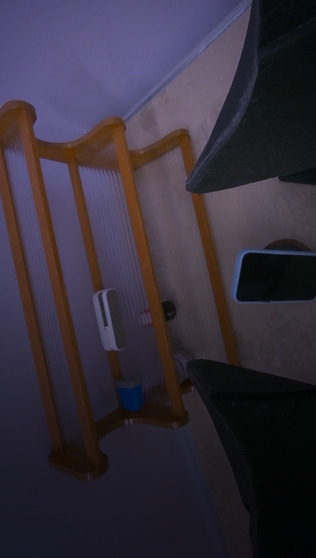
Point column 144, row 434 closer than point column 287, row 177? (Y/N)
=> N
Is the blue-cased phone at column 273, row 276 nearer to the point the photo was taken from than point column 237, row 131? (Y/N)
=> N
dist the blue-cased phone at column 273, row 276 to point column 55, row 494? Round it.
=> Around 44cm
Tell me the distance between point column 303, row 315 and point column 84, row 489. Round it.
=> Around 45cm
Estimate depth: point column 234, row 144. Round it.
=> Around 9cm
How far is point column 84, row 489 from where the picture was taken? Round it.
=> Around 44cm
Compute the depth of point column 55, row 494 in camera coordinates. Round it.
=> Around 41cm
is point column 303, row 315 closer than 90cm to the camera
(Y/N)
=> Y
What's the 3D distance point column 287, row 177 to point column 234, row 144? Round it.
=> Around 41cm
